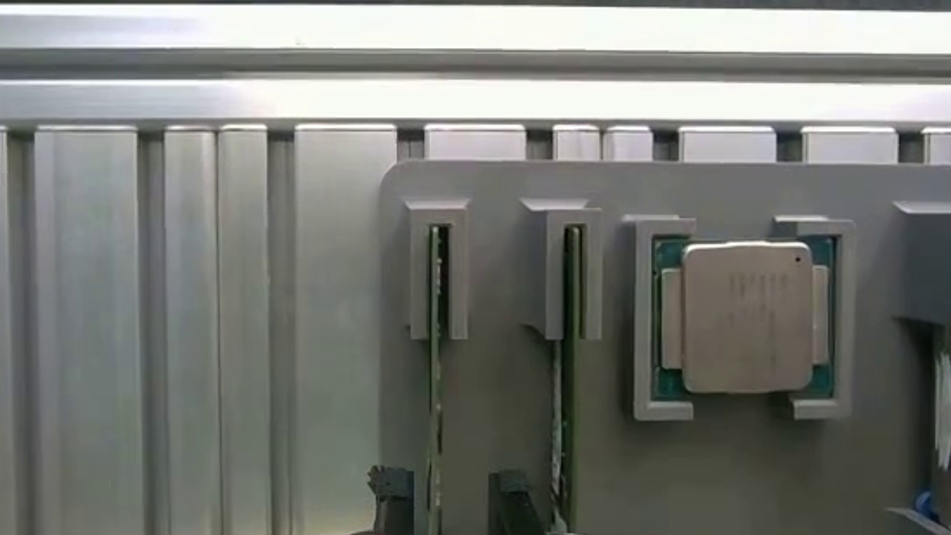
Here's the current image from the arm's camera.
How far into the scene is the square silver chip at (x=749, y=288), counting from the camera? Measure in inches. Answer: Around 7.6 inches.
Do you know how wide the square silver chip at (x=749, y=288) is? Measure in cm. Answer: It's about 3.7 centimeters across.
